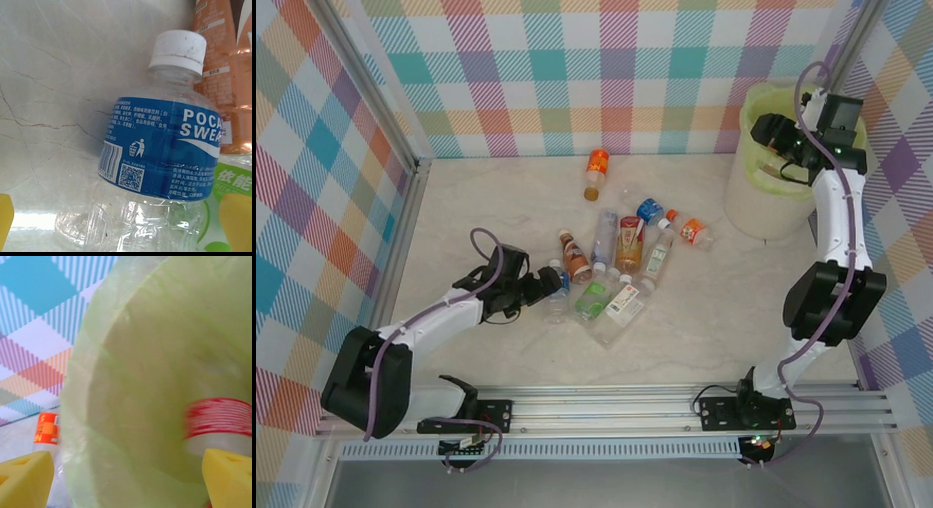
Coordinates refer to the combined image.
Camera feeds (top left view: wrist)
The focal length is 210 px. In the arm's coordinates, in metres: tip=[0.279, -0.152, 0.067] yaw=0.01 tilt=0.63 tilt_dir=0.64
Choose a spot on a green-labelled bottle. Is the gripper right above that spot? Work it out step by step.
Green-labelled bottle: pixel (243, 183)
Going straight down, the gripper lands at: (77, 173)
Gap right in the picture ≈ 0.116 m
Gap up in the picture ≈ -0.016 m
Picture right, in the arm's axes = (cos(yaw), sin(yaw)) = (cos(0.01), sin(0.01)) = (1.000, 0.010)
Picture up, in the arm's axes = (-sin(yaw), cos(yaw)) = (-0.010, 1.000)
Move = gap right × picture right + gap up × picture up = 0.116 × (1.000, 0.010) + (-0.016) × (-0.010, 1.000) = (0.116, -0.015) m
Goal = tip + move = (0.279, -0.152) + (0.116, -0.015) = (0.395, -0.167) m
Length of the move = √(0.116² + (-0.015)²) = 0.117 m
Lined up (within 0.02 m)? 0.117 ≥ 0.02, so no
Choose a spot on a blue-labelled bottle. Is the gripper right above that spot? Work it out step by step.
Blue-labelled bottle: pixel (159, 152)
Going straight down, the gripper lands at: (77, 173)
Gap right in the picture ≈ 0.020 m
Gap up in the picture ≈ 0.023 m
Picture right, in the arm's axes = (cos(yaw), sin(yaw)) = (cos(0.01), sin(0.01)) = (1.000, 0.010)
Picture up, in the arm's axes = (-sin(yaw), cos(yaw)) = (-0.010, 1.000)
Move = gap right × picture right + gap up × picture up = 0.020 × (1.000, 0.010) + 0.023 × (-0.010, 1.000) = (0.020, 0.023) m
Goal = tip + move = (0.279, -0.152) + (0.020, 0.023) = (0.299, -0.129) m
Length of the move = √(0.020² + 0.023²) = 0.030 m
Lined up (within 0.02 m)? 0.030 ≥ 0.02, so no
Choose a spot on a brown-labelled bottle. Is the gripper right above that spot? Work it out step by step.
Brown-labelled bottle: pixel (243, 73)
Going straight down, the gripper lands at: (77, 173)
Gap right in the picture ≈ 0.086 m
Gap up in the picture ≈ 0.063 m
Picture right, in the arm's axes = (cos(yaw), sin(yaw)) = (cos(0.01), sin(0.01)) = (1.000, 0.010)
Picture up, in the arm's axes = (-sin(yaw), cos(yaw)) = (-0.010, 1.000)
Move = gap right × picture right + gap up × picture up = 0.086 × (1.000, 0.010) + 0.063 × (-0.010, 1.000) = (0.085, 0.064) m
Goal = tip + move = (0.279, -0.152) + (0.085, 0.064) = (0.364, -0.088) m
Length of the move = √(0.085² + 0.064²) = 0.106 m
Lined up (within 0.02 m)? 0.106 ≥ 0.02, so no
